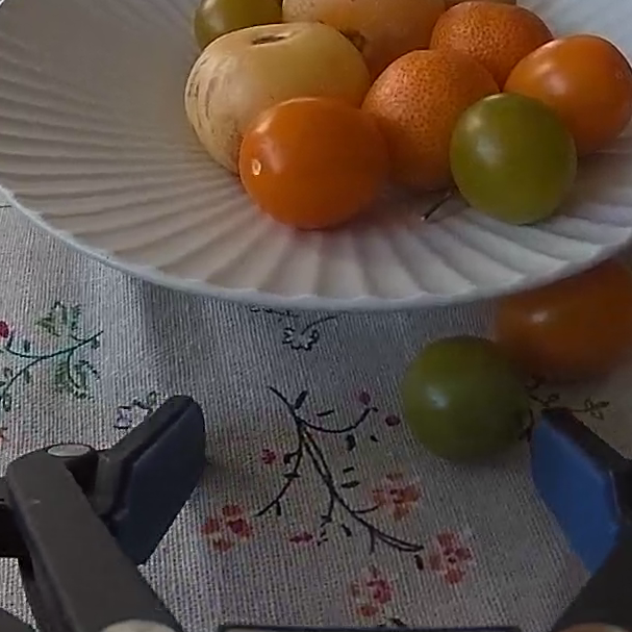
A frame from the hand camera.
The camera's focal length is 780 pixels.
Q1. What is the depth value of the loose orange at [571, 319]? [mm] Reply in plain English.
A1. The estimated depth of the loose orange at [571, 319] from the camera is 168mm.

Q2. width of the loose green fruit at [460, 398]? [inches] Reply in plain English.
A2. For the loose green fruit at [460, 398], the width is 1.0in.

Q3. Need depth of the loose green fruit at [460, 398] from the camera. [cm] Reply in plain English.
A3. Relative to the camera, the loose green fruit at [460, 398] sits at a depth of 15.4cm.

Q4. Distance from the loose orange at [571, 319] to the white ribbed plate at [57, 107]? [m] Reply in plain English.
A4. A straight line from the white ribbed plate at [57, 107] to the loose orange at [571, 319] would be 0.143m long.

